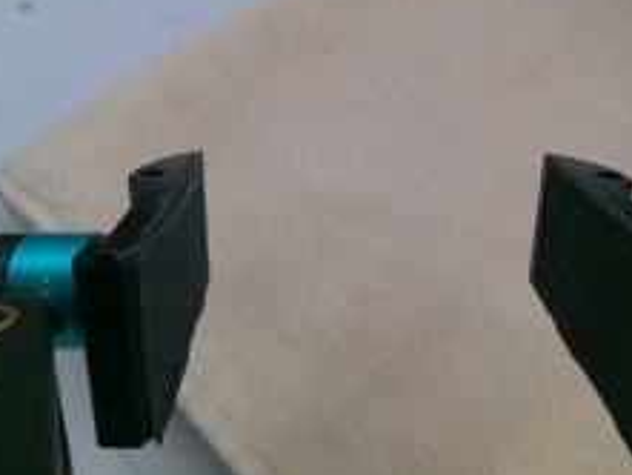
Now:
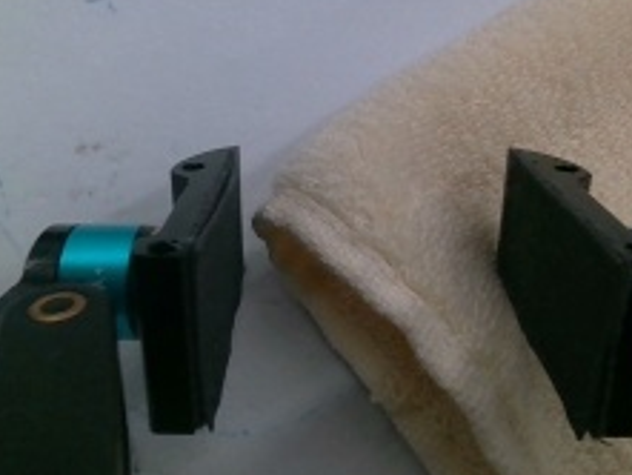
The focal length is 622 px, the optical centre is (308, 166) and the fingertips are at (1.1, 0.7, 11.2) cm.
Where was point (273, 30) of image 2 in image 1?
[25, 99]
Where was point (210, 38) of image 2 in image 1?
out of view
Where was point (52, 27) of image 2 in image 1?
out of view
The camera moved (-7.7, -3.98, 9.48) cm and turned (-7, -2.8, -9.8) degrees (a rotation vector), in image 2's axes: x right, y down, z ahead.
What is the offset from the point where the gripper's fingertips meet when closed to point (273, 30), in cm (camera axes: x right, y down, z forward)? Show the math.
In image 1: (25, 99)
Lens distortion: small
Corrected for the turn = (25, 99) rotated by (7, 2.8, 9.8) degrees = (76, -22)
Disparity in x = 76 - 273 = -197 px
Pixels from centre = 76 - 308 = -232 px
Depth = (focal length * move right - pixels from centre * move ahead) / disparity = (622 * (-7.7) - (-232) * 9.48) / (-197) = (-4789.4 - (-2199.36)) / (-197) = -2590.04 / (-197) = 13.1 cm
Right of the camera = (x - centre x) * depth / focal length = (273 - 308) * 13.1 / 622 = -0.7 cm
Down from the camera = (y - centre y) * depth / focal length = (30 - 166) * 13.1 / 622 = -2.9 cm
Offset = (right, down, depth) - fingertips = (-0.7, -2.9, 13.1) - (1.1, 0.7, 11.2) = (-1.8, -3.6, 1.9) cm
Between the fingers? no
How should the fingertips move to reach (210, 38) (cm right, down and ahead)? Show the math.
In image 1: out of view, so can't triangulate
Depth: about 12.6 cm
Right of the camera = (x - centre x) * depth / focal length = (210 - 308) * 12.6 / 622 = -2.0 cm
Down from the camera = (y - centre y) * depth / focal length = (38 - 166) * 12.6 / 622 = -2.6 cm
Offset = (right, down, depth) - fingertips = (-2.0, -2.6, 12.6) - (1.1, 0.7, 11.2) = (-3.1, -3.3, 1.4) cm
Between the fingers? no
